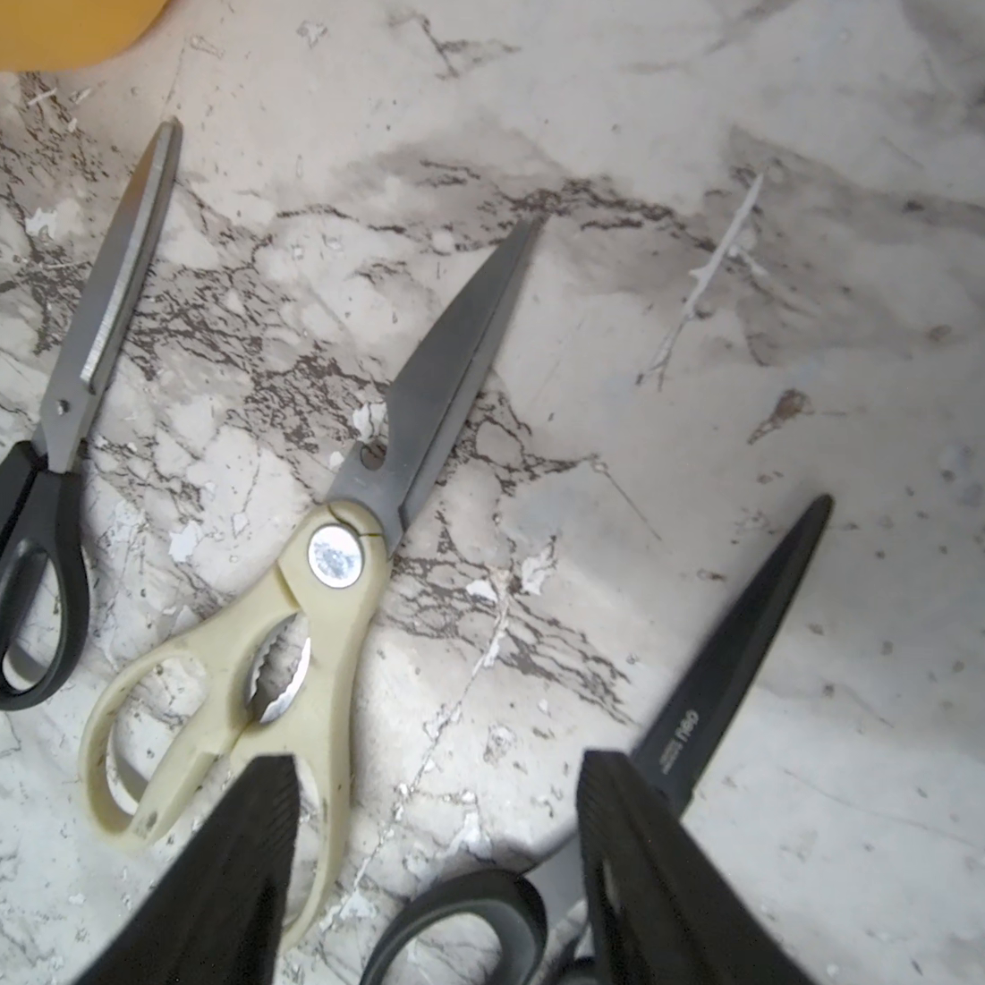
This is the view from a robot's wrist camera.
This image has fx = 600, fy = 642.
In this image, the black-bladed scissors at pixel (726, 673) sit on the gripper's right.
